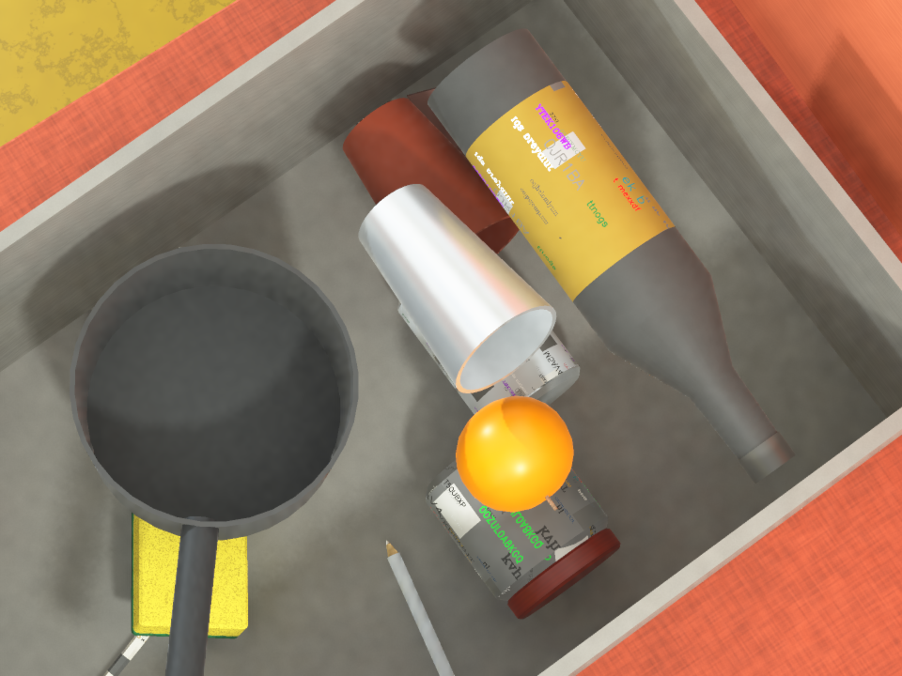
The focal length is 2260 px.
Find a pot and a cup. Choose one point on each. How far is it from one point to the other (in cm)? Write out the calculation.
Pot: at (212, 406), depth ≈ 142.4 cm
Cup: at (455, 288), depth ≈ 131.6 cm
Difference in the image plane ≈ 16.8 cm
Depth difference = 142.4 - 131.6 = 10.8 cm
Straight-line distance = sqrt(difference in the image plane^2 + depth difference^2) = sqrt(16.8^2 + 10.8^2) = 20.0 cm
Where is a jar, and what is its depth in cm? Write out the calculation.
Position in the image: (525, 540)
Edge pixels: (466, 557), (577, 476)
Span in the image = sqrt((577 - 466)^2 + (557 - 476)^2) = 137 px
Actual span ≈ 8.7 cm
Distance from the camera = focal length * actual span / span in the image = 2260 * 8.7 / 137 = 143.5 cm
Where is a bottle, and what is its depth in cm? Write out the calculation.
Position in the image: (601, 234)
Edge pixels: (470, 56), (775, 468)
Span in the image = sqrt((775 - 470)^2 + (468 - 56)^2) = 513 px
Actual span ≈ 30.1 cm
Distance from the camera = focal length * actual span / span in the image = 2260 * 30.1 / 513 = 132.6 cm
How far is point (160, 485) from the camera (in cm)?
141.0
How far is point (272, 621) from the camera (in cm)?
148.9
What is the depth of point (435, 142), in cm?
141.7
